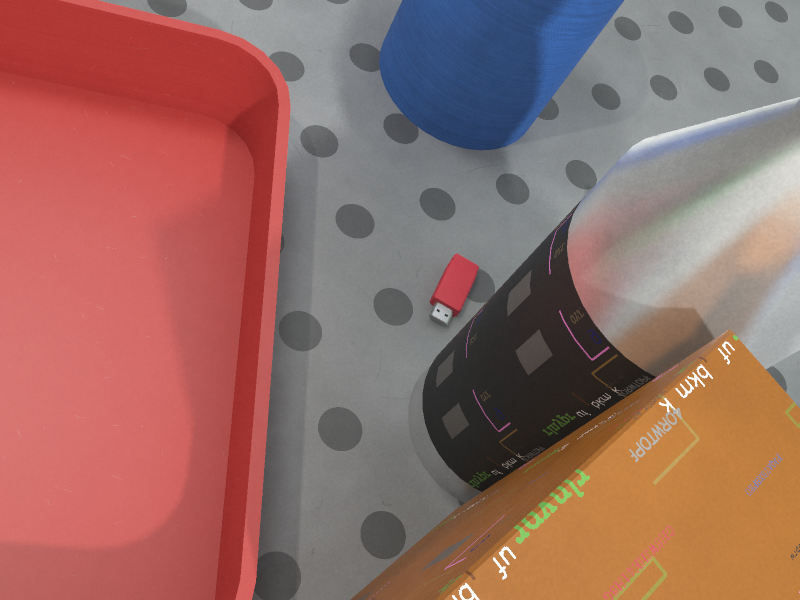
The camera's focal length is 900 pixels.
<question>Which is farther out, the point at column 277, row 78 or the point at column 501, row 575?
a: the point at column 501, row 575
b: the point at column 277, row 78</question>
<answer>b</answer>
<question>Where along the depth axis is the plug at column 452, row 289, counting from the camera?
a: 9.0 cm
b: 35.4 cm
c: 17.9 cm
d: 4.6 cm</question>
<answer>b</answer>
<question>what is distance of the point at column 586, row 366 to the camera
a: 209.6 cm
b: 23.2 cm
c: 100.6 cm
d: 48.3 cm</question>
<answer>b</answer>
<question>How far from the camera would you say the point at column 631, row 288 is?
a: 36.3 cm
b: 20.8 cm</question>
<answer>b</answer>
